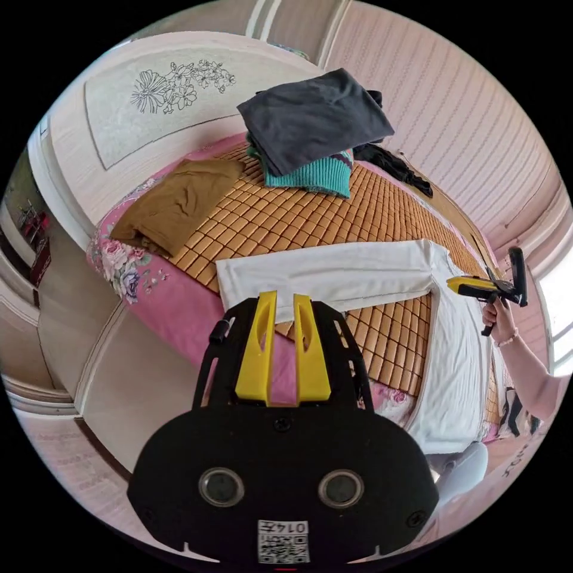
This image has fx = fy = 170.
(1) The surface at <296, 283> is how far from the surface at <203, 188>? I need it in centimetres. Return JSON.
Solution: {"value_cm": 32.7}
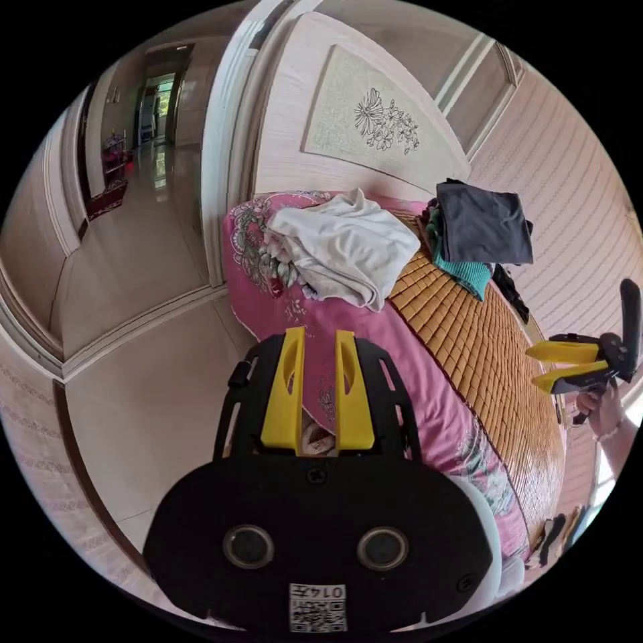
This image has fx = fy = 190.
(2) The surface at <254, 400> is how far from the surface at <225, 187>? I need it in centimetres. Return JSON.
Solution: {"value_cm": 66.6}
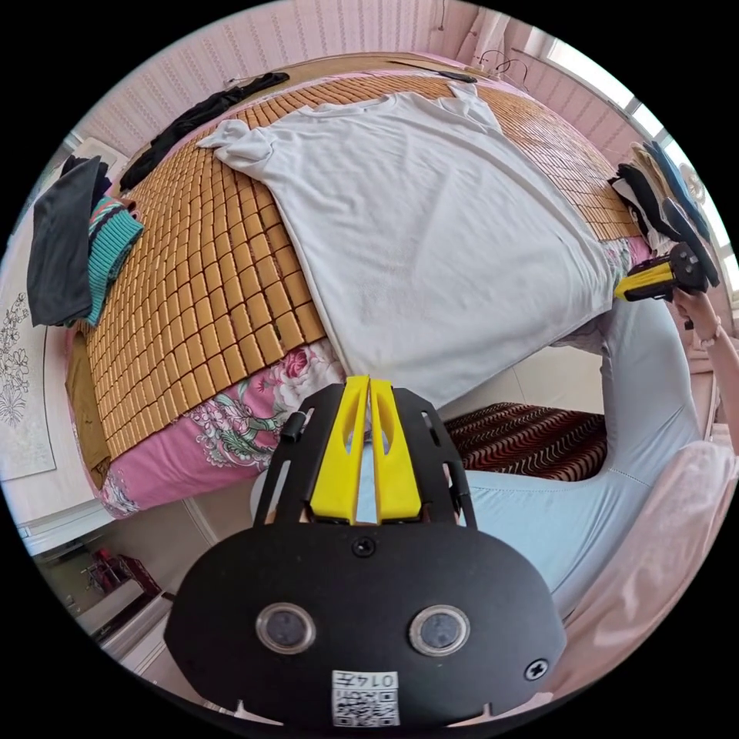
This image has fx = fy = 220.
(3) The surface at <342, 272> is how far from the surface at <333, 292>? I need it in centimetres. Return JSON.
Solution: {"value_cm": 2.7}
